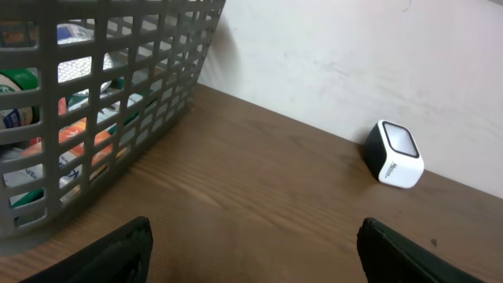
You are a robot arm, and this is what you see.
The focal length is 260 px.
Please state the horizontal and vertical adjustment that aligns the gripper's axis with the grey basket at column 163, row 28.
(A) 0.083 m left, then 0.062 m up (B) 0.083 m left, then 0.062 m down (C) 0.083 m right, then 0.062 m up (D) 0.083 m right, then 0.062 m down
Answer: A
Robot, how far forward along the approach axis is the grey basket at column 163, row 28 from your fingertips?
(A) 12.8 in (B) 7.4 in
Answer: B
